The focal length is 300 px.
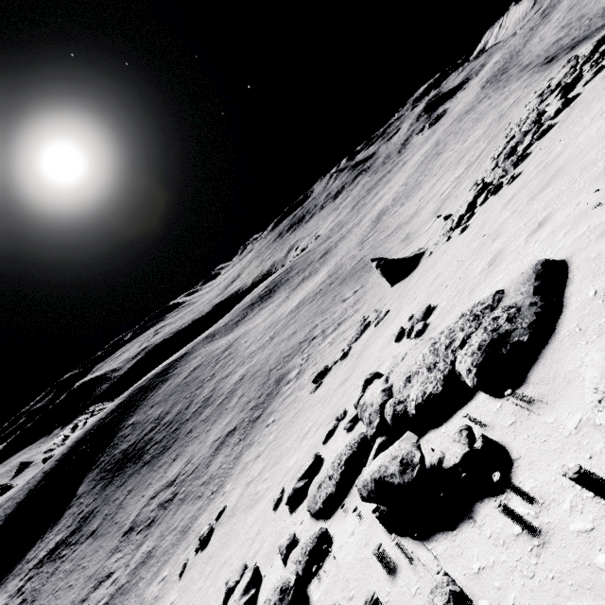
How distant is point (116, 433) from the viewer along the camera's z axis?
46844mm

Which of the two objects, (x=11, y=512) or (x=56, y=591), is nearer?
(x=56, y=591)

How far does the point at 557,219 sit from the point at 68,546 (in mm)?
43942

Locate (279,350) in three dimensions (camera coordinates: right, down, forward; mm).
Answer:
(-2180, 4493, 28469)

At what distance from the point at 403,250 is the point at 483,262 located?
19.4 meters

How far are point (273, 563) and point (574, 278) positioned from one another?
700cm

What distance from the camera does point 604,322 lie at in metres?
2.57

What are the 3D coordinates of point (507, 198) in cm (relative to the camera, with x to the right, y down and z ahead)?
(633, -320, 936)

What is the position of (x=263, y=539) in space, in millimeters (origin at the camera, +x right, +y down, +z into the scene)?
(-1015, 6128, 7828)

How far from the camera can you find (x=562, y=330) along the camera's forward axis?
2.99 meters

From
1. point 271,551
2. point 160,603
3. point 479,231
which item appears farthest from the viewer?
point 160,603

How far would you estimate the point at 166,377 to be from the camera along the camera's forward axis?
5522 centimetres

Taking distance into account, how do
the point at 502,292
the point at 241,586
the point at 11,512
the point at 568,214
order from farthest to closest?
the point at 11,512, the point at 241,586, the point at 568,214, the point at 502,292

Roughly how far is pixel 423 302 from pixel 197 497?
61.9 ft

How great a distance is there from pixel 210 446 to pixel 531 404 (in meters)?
25.7

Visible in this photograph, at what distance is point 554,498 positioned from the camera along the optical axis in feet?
6.42

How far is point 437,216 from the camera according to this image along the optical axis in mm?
23844

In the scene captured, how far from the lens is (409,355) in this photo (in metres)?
5.78

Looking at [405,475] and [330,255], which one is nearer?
[405,475]

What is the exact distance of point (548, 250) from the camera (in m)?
4.45

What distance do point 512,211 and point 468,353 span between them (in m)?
6.20

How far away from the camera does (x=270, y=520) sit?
27.4 feet

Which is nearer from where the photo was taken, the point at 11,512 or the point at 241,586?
the point at 241,586
